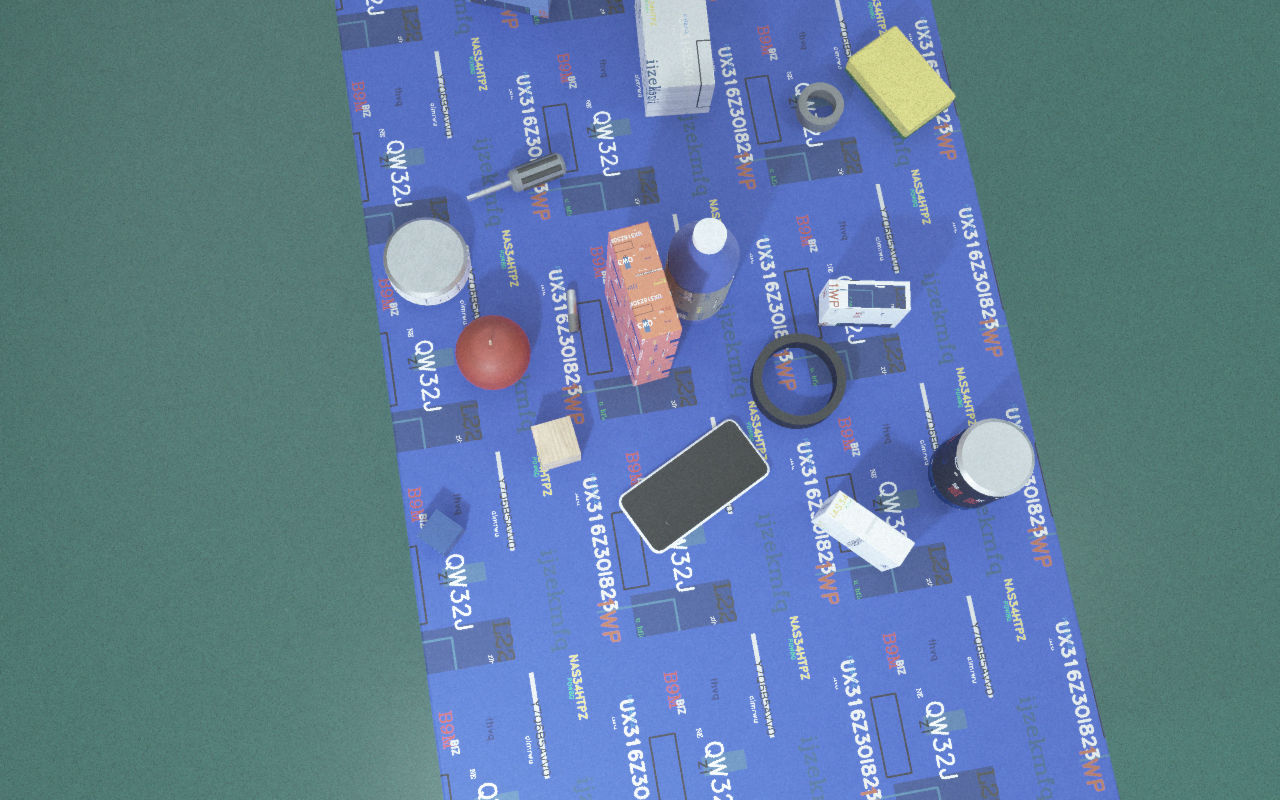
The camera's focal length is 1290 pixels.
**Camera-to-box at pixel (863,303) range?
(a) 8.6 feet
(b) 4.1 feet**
b

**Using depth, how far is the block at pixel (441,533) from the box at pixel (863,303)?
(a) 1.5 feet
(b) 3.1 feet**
a

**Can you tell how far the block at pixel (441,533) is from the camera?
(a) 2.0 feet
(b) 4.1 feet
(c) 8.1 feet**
b

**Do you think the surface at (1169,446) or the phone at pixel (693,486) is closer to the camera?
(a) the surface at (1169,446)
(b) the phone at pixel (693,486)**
b

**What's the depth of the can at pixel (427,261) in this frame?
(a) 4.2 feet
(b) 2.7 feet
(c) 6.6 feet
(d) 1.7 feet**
a

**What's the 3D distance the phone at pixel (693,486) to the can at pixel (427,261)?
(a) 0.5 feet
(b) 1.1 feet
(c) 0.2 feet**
b

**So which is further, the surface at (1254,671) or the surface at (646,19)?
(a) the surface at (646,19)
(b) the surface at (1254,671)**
b

